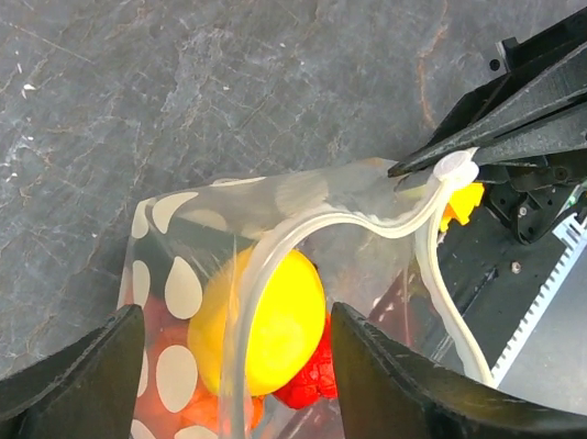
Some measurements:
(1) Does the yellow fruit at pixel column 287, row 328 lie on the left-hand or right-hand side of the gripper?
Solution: Right
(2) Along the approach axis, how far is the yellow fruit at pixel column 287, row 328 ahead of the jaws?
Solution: 3.9cm
